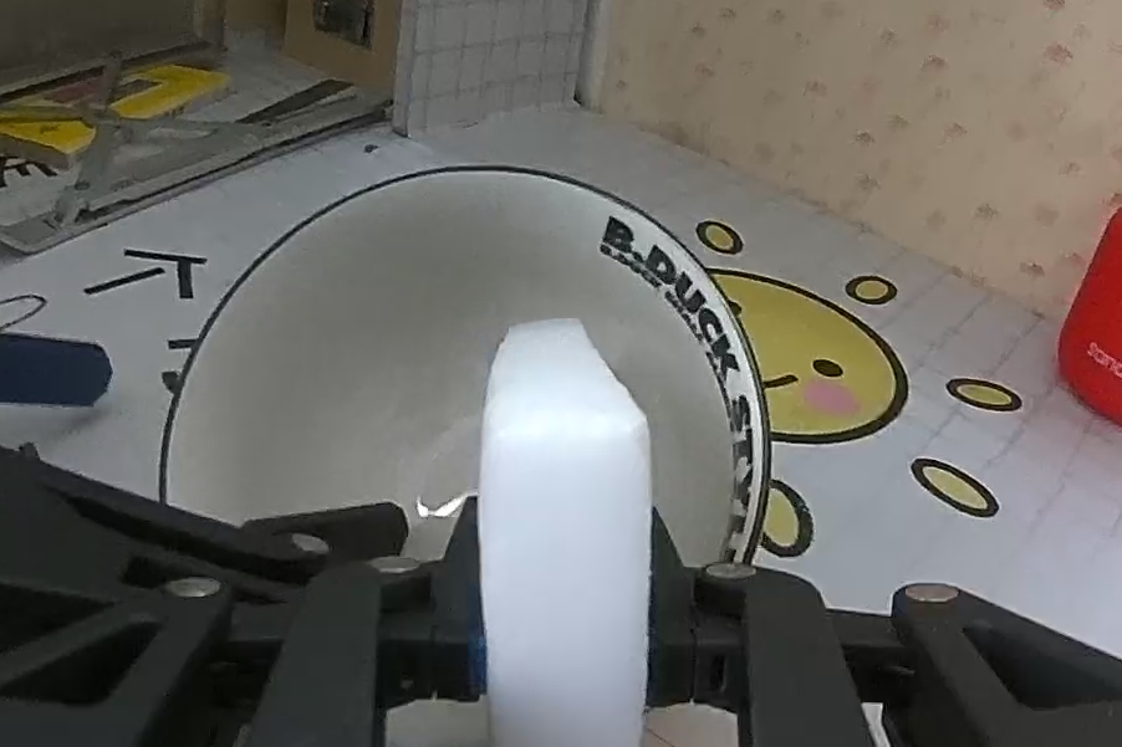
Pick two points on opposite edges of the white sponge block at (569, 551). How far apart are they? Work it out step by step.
Real size ~ 1.7 cm
Endpoints: (480, 551), (649, 551)
Size in the image = 649 - 480 = 169 px
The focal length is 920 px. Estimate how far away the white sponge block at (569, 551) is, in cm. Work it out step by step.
Distance = focal length * real size / size in the image = 920 * 1.7 / 169 = 9.3 cm
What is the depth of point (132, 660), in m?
0.077
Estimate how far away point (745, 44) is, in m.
0.475
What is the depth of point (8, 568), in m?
0.101
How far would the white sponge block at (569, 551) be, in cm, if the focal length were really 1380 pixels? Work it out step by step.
Distance = focal length * real size / size in the image = 1380 * 1.7 / 169 = 13.9 cm
